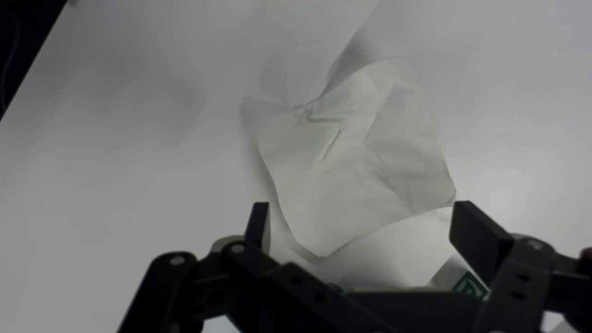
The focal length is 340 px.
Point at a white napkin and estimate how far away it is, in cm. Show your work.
Pixel: (350, 151)
Endpoints: (276, 189), (429, 127)
Apparent span = sqrt((429 - 276)^2 + (189 - 127)^2) = 165 px
True span: about 11.0 cm
Depth = focal length * true span / apparent span = 340 * 11.0 / 165 = 22.7 cm
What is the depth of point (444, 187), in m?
0.243
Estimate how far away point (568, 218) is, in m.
0.263
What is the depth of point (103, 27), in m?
0.218
